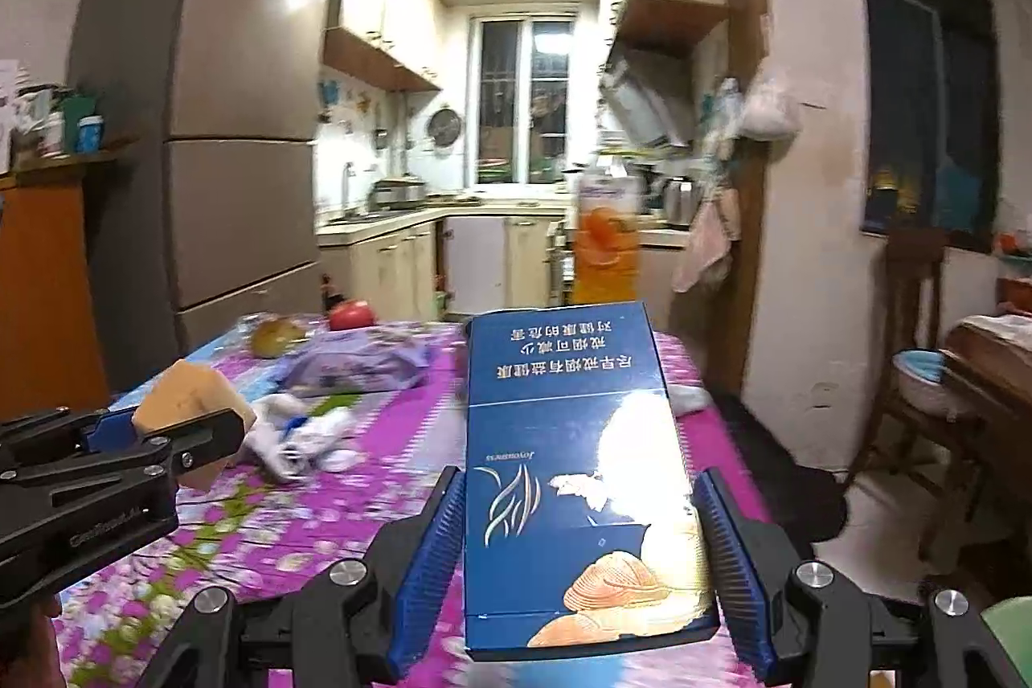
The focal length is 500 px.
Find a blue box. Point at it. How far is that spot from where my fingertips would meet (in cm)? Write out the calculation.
Where the fingertips would meet: pixel (587, 486), depth ≈ 12.9 cm
Blue box: pixel (585, 554), depth ≈ 9.8 cm
Forward = object depth - fingertip depth = 9.8 - 12.9 = -3.1 cm
Right of the fingertips ≈ -0.1 cm
Down from the fingertips ≈ 0.7 cm
Distance = √(forward² + right² + down²) = √((-3.1)² + (-0.1)² + 0.7²) = 3.2 cm
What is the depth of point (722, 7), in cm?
142.2
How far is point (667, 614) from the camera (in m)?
0.089
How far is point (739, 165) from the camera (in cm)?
141.2
